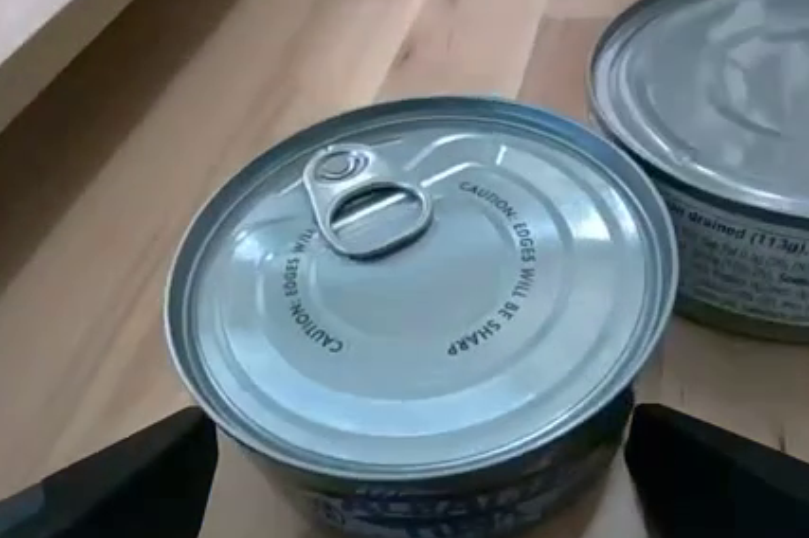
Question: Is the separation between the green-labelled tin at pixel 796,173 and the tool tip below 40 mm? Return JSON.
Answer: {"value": false}

